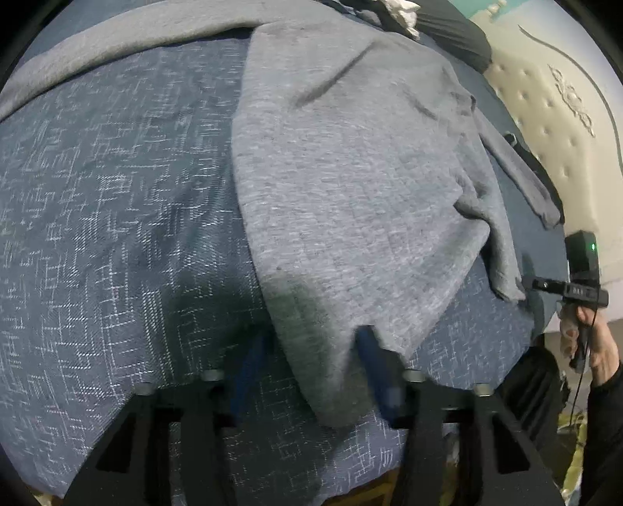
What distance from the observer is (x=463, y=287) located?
0.685 ft

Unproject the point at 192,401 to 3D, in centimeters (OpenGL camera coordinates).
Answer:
(-3.8, -4.3, -5.9)

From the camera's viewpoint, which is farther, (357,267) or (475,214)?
(475,214)

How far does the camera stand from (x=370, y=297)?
0.480 ft

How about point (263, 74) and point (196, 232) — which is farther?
point (263, 74)

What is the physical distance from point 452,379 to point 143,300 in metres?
0.240

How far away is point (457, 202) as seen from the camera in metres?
0.237

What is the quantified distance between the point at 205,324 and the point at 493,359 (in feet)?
0.969

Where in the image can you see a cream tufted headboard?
(557, 117)

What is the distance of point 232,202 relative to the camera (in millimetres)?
136

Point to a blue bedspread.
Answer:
(109, 202)

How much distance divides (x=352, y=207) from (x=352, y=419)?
0.465 ft

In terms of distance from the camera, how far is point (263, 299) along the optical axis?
0.428 feet

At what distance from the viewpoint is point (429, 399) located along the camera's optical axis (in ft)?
0.204

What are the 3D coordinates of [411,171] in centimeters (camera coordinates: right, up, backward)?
(9.7, 9.1, -21.1)

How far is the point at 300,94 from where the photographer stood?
0.175m

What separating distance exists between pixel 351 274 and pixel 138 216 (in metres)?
0.135

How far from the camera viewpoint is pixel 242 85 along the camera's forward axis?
0.147 m

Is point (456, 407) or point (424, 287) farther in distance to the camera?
point (424, 287)
